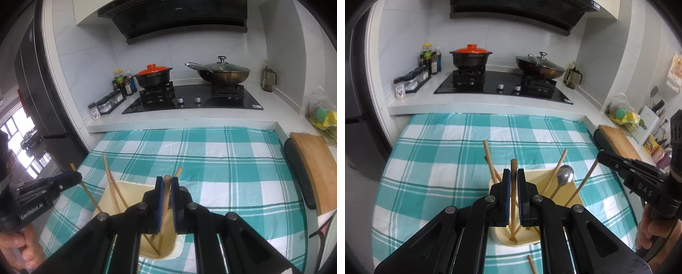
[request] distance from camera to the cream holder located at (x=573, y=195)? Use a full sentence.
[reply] The camera depth at the cream holder located at (x=573, y=195) is 203 mm.
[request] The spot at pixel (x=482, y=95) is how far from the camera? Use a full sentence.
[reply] From the lens, the spot at pixel (x=482, y=95) is about 558 mm away.
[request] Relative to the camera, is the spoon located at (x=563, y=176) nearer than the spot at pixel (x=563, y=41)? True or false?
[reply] true
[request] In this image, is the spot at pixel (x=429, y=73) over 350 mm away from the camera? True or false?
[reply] true
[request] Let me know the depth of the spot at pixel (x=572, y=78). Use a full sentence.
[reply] Seen from the camera, the spot at pixel (x=572, y=78) lies at a depth of 910 mm.
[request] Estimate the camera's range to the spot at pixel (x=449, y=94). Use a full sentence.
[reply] By my estimate, the spot at pixel (x=449, y=94) is 522 mm from the camera.
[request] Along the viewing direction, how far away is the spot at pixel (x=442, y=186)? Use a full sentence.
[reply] Relative to the camera, the spot at pixel (x=442, y=186) sits at a depth of 286 mm.
